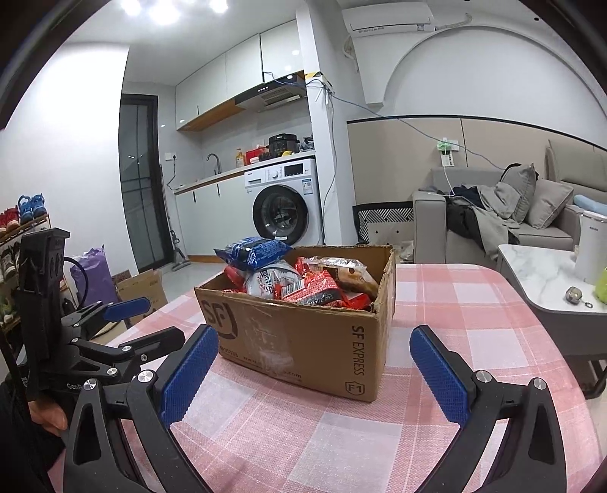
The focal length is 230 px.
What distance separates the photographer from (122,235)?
4.275 ft

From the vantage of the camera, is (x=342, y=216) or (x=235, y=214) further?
(x=235, y=214)

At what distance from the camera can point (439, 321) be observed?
0.285 metres

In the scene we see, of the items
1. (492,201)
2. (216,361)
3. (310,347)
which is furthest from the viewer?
(492,201)

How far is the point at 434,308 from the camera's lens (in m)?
0.316

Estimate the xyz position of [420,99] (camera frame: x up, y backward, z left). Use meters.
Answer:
(1.453, -1.535, -0.932)

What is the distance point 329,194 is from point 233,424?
160.6cm

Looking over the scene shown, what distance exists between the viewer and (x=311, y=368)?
19.5 cm

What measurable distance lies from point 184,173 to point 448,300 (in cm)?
294.6

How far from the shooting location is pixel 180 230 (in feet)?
7.981

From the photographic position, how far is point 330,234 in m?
1.740

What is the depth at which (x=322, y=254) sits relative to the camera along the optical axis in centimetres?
32.7

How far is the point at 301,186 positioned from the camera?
5.386ft

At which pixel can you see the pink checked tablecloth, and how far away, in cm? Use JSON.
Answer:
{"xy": [455, 303], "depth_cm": 32.0}

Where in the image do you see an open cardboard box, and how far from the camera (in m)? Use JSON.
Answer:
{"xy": [303, 341], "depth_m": 0.184}

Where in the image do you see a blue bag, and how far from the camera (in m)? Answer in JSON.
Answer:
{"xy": [252, 252], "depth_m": 0.238}

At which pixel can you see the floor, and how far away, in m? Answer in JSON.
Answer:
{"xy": [183, 277], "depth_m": 2.078}

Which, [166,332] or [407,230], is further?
[407,230]

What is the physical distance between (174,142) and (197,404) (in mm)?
2951

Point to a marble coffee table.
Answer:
(538, 276)

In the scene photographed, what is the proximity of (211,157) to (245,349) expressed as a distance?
2922mm

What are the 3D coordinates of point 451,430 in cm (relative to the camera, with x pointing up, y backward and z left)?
(-14.1, -13.3, -11.5)
